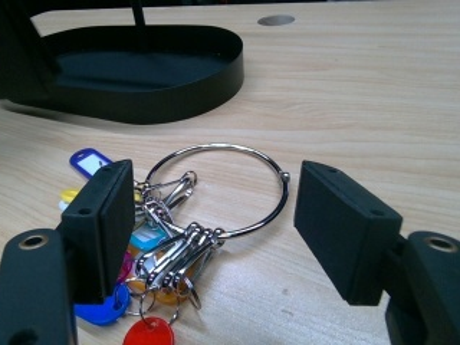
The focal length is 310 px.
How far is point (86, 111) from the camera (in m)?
0.28
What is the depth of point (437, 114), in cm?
21.7
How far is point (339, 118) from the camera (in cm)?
23.0
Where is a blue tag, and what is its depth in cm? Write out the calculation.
Position in the image: (101, 314)
Edges: (84, 318), (130, 296)
Size in the image = sqrt((130 - 84)^2 + (318 - 296)^2) = 51 px
Physical size ≈ 2.1 cm
Distance from the camera = focal length * physical size / size in the image = 310 * 2.1 / 51 = 12.8 cm
